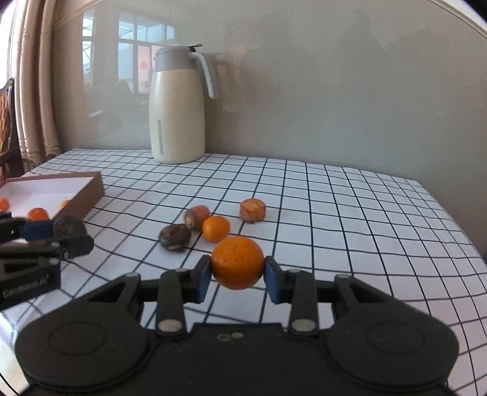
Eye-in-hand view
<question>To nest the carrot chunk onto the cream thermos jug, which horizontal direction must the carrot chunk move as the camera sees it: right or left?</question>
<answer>left</answer>
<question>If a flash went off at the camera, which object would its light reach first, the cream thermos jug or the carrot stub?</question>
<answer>the carrot stub</answer>
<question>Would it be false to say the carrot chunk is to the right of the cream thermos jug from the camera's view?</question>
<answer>no</answer>
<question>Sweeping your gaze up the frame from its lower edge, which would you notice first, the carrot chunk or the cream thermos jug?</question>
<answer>the carrot chunk</answer>
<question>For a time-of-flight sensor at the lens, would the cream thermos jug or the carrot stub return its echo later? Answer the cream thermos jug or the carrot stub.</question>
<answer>the cream thermos jug</answer>
